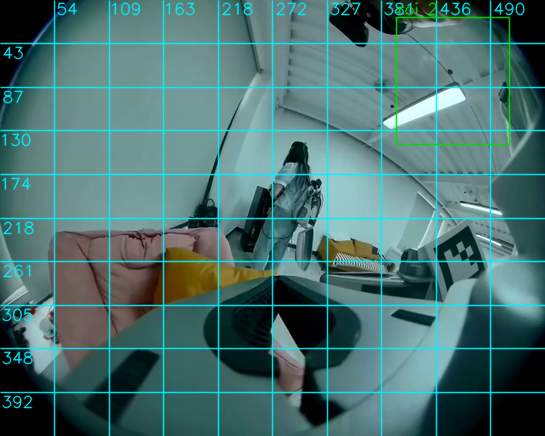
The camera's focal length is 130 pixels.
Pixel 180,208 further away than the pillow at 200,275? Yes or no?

yes

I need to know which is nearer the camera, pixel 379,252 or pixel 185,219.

pixel 185,219

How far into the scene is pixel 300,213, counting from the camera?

about 1.17 m

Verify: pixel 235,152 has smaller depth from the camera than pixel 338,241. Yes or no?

yes

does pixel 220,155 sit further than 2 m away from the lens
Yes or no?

no

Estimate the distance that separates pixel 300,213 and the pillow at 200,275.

about 0.99 m

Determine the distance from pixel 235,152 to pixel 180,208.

about 0.85 m

